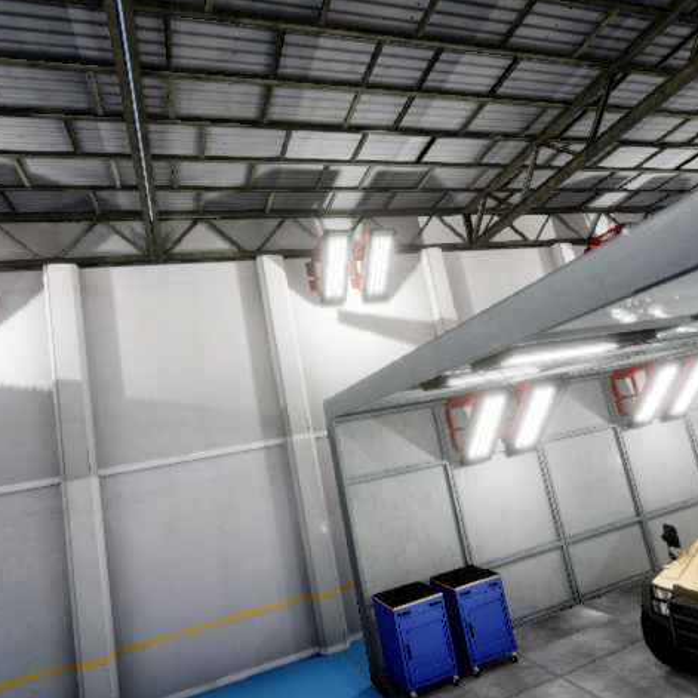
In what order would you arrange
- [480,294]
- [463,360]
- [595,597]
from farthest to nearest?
1. [480,294]
2. [595,597]
3. [463,360]

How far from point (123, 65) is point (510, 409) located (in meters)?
7.88

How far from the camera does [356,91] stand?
7644 millimetres

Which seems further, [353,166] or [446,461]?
[353,166]

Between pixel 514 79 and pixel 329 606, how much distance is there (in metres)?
9.98

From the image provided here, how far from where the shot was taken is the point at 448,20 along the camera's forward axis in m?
6.77

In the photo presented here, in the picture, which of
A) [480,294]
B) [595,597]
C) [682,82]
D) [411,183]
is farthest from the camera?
[480,294]

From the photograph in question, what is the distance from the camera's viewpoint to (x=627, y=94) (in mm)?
9177

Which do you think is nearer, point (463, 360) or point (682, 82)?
point (463, 360)

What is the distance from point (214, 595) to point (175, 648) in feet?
3.35

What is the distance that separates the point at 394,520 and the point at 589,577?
4.02m

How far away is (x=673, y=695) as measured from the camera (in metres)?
5.37

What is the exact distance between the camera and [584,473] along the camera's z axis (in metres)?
9.18

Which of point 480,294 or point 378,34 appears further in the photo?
point 480,294

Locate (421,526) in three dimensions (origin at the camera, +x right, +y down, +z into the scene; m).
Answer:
(1.22, 3.01, 7.89)

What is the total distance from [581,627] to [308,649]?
483cm

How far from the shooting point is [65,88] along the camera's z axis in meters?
6.64

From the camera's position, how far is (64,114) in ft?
22.9

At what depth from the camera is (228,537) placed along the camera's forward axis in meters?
8.82

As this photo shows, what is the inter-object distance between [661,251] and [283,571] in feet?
28.3

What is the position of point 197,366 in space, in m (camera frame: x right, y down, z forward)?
(-3.02, 0.37, 9.44)

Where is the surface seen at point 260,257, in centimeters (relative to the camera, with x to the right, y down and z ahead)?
(-191, -195, 1022)

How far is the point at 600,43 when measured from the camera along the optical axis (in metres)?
7.77
